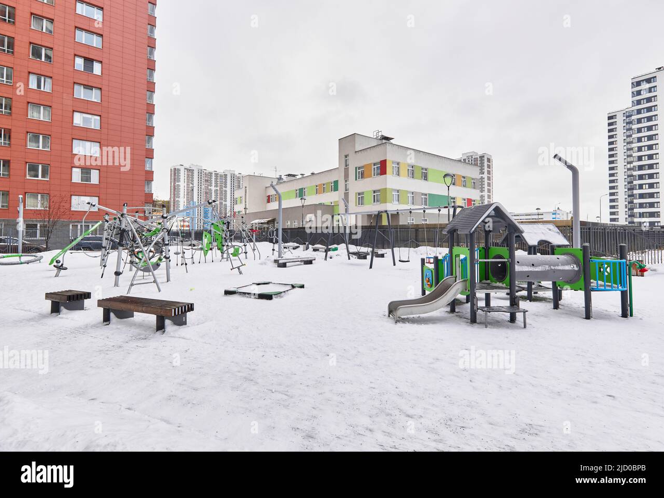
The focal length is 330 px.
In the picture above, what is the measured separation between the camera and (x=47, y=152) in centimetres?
2772

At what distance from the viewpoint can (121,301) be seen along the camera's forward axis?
18.7 feet

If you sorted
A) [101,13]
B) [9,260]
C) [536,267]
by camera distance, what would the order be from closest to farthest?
[536,267] → [9,260] → [101,13]

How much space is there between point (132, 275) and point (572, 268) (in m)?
14.2

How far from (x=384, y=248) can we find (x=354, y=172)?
13.8 m

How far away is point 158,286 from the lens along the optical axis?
895 centimetres

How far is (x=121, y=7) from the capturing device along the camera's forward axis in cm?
3225

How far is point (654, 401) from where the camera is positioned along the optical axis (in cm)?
305

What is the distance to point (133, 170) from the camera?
106 feet

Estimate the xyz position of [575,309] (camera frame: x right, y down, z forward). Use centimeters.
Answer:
(529, 132, 717)

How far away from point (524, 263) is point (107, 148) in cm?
3588

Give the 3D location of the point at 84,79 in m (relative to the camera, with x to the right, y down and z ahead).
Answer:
(-22.13, -15.15, 29.71)

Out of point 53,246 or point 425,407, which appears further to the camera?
point 53,246

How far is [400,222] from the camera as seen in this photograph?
36902mm

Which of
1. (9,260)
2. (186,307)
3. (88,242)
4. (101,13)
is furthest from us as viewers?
(101,13)

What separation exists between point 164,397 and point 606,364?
4.97 metres

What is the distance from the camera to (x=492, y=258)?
23.9 feet

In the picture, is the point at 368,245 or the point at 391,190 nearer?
the point at 368,245

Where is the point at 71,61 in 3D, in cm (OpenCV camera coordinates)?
(-2280, -1638, 2909)

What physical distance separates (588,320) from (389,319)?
3741 mm

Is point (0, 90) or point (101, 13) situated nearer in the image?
point (0, 90)

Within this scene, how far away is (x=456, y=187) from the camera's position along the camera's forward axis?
42456 mm

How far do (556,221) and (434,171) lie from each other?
18636 millimetres
